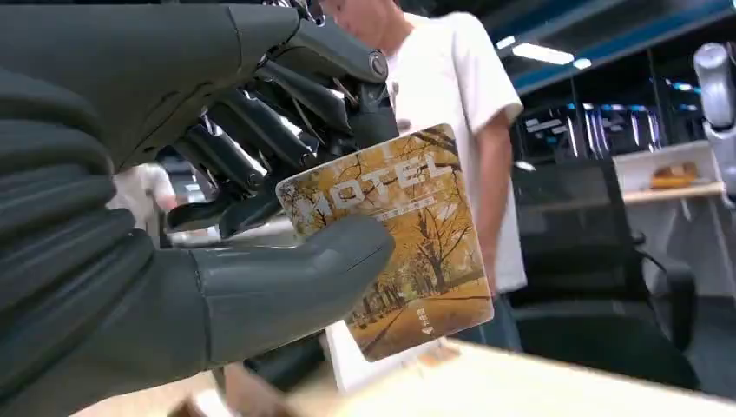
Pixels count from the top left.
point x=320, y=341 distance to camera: 60.2 centimetres
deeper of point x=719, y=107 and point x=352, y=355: Point x=719, y=107
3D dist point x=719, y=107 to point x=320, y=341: 168.7 centimetres
